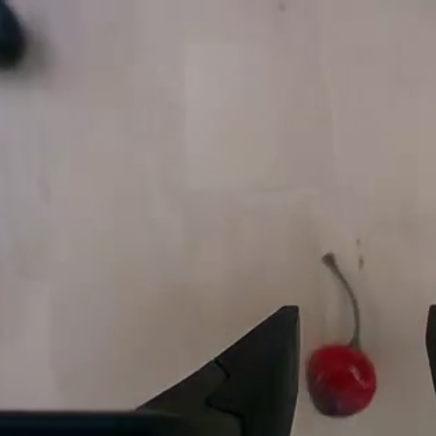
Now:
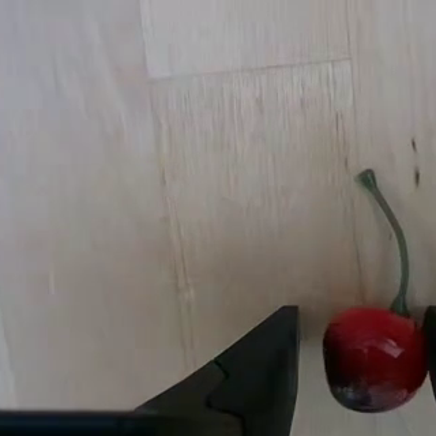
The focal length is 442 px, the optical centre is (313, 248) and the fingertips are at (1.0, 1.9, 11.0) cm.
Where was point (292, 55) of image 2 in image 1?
[285, 183]
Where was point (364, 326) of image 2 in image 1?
[332, 357]
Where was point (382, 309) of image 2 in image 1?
[344, 346]
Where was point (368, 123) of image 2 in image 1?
[330, 226]
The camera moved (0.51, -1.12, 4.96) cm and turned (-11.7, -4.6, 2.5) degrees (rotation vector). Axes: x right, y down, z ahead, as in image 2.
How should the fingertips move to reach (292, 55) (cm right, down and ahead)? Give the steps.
Match in image 1: (285, 183)
Lens distortion: small
Without the rotation = (285, 183) rotated by (11.7, 4.6, -2.5) degrees = (315, 87)
Disparity in y = 87 − 55 = 32 px
Pixels from centre = 87 − 248 = -161 px
Depth = (focal length × move down − pixels from centre × move ahead) / disparity = (442 × (-1.12) − (-161) × 4.96) / 32 = (-495.04 − (-798.56)) / 32 = 303.52 / 32 = 9.5 cm
Right of the camera = (x − centre x) × depth / focal length = (292 − 313) × 9.5 / 442 = -0.5 cm
Down from the camera = (y − centre y) × depth / focal length = (55 − 248) × 9.5 / 442 = -4.1 cm
Offset = (right, down, depth) − fingertips = (-0.5, -4.1, 9.5) − (1.0, 1.9, 11.0) = (-1.5, -6.0, -1.5) cm
Is that point where the fingertips would close? no
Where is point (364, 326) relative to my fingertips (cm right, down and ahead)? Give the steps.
Match in image 1: (332, 357)
Lens distortion: small
Without the rotation = (332, 357) rotated by (11.7, 4.6, -2.5) degrees = (370, 263)
Disparity in y = 263 − 326 = -63 px
Pixels from centre = 263 − 248 = 15 px
Depth = (focal length × move down − pixels from centre × move ahead) / disparity = (442 × (-1.12) − 15 × 4.96) / (-63) = (-495.04 − 74.4) / (-63) = -569.44 / (-63) = 9.0 cm
Right of the camera = (x − centre x) × depth / focal length = (364 − 313) × 9.0 / 442 = 1.0 cm
Down from the camera = (y − centre y) × depth / focal length = (326 − 248) × 9.0 / 442 = 1.6 cm
Offset = (right, down, depth) − fingertips = (1.0, 1.6, 9.0) − (1.0, 1.9, 11.0) = (0.0, -0.3, -2.0) cm
Is that point where the fingertips would close? yes
